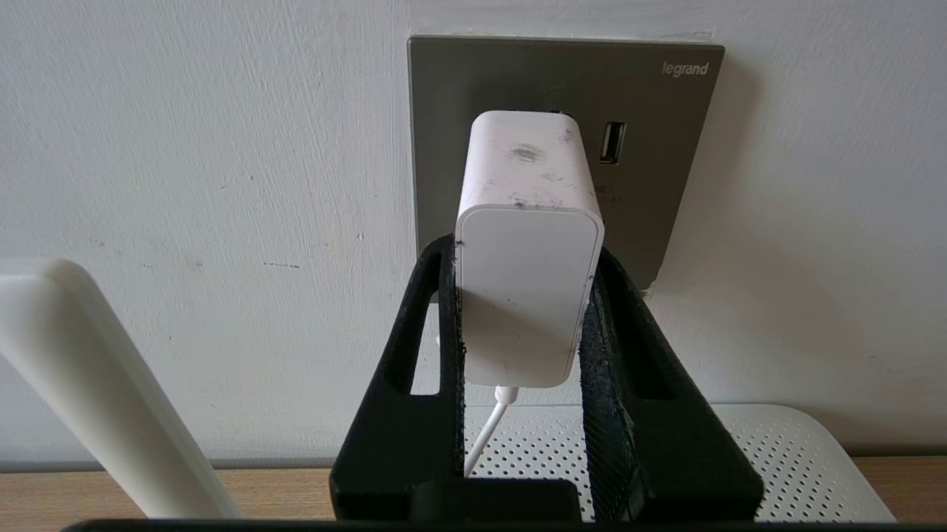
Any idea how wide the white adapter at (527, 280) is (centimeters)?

3.0cm

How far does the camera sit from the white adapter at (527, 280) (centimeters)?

10.6cm

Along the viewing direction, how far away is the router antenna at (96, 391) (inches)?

2.6in

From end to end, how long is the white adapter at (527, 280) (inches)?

3.0in

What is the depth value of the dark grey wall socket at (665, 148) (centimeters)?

14.9cm

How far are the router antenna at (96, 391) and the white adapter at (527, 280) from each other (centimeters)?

7.7cm

